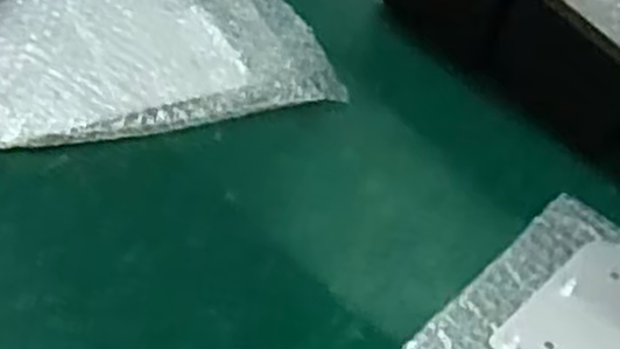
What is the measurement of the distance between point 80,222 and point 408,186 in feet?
0.64

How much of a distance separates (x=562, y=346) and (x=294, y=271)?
0.14 meters

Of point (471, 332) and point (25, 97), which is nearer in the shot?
point (471, 332)

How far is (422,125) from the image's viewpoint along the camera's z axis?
571mm

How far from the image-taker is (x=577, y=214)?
52.0 centimetres

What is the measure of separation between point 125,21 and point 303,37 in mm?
118

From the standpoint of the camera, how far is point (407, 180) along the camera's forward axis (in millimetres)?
539

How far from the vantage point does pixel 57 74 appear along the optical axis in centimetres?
52.7

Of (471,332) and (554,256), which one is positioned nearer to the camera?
(471,332)

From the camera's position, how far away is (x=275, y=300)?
0.46 metres

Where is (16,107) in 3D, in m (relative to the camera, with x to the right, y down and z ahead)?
(-0.171, -0.039, 0.503)

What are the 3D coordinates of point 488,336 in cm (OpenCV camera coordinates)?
(8.8, 8.0, 45.0)

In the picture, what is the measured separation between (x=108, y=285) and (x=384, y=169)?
0.18 metres

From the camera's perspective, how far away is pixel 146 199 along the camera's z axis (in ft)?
1.62

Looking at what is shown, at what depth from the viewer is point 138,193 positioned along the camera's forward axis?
49.4 centimetres

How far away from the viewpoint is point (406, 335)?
1.477 feet

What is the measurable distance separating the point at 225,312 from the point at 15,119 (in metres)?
0.17

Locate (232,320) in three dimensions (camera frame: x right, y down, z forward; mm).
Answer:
(-39, 74, 446)

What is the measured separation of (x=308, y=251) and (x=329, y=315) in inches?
1.74

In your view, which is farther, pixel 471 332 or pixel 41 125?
pixel 41 125

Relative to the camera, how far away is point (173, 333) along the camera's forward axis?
43.3 centimetres
